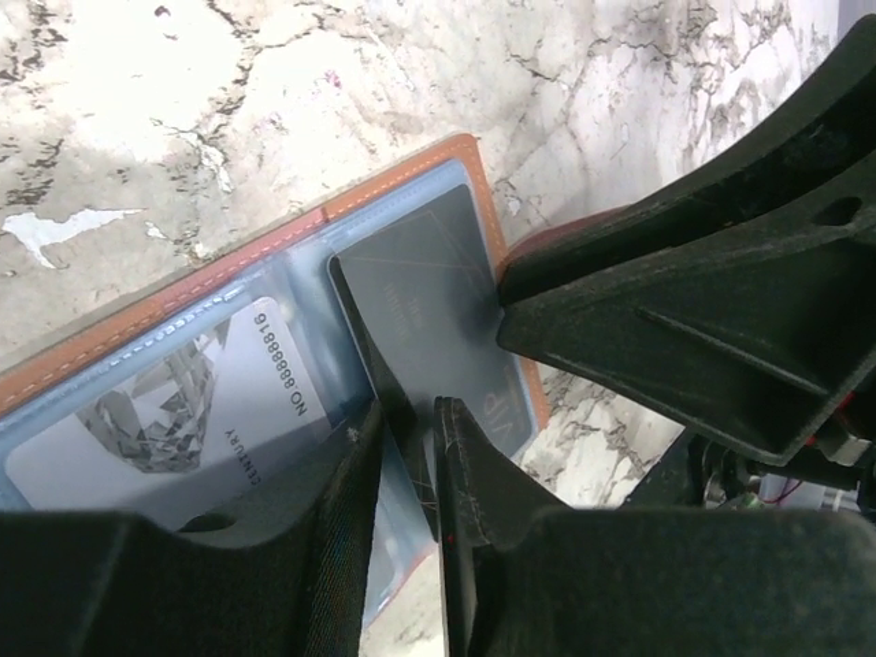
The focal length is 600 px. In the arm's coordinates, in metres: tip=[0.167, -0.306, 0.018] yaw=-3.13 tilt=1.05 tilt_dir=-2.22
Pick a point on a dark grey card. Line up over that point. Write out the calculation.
Dark grey card: pixel (426, 294)
Going straight down, the gripper lands at: (400, 408)
Error right in the picture ≈ 0.009 m
Error up in the picture ≈ 0.028 m
Picture right, in the arm's axes = (cos(yaw), sin(yaw)) = (cos(-3.13), sin(-3.13)) = (-1.000, -0.012)
Picture up, in the arm's axes = (-sin(yaw), cos(yaw)) = (0.012, -1.000)
Move = error right × picture right + error up × picture up = 0.009 × (-1.000, -0.012) + 0.028 × (0.012, -1.000) = (-0.009, -0.028) m
Target = tip + move = (0.167, -0.306) + (-0.009, -0.028) = (0.158, -0.334) m
Length of the move = √((-0.009)² + (-0.028)²) = 0.029 m
Already lined up (within 0.02 m)? 0.029 ≥ 0.02, so no
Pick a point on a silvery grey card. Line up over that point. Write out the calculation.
Silvery grey card: pixel (179, 411)
Going straight down, the gripper lands at: (400, 408)
Error right in the picture ≈ -0.056 m
Error up in the picture ≈ 0.010 m
Picture right, in the arm's axes = (cos(yaw), sin(yaw)) = (cos(-3.13), sin(-3.13)) = (-1.000, -0.012)
Picture up, in the arm's axes = (-sin(yaw), cos(yaw)) = (0.012, -1.000)
Move = error right × picture right + error up × picture up = -0.056 × (-1.000, -0.012) + 0.010 × (0.012, -1.000) = (0.056, -0.009) m
Target = tip + move = (0.167, -0.306) + (0.056, -0.009) = (0.223, -0.315) m
Length of the move = √(0.056² + (-0.009)²) = 0.057 m
Already lined up (within 0.02 m)? 0.057 ≥ 0.02, so no
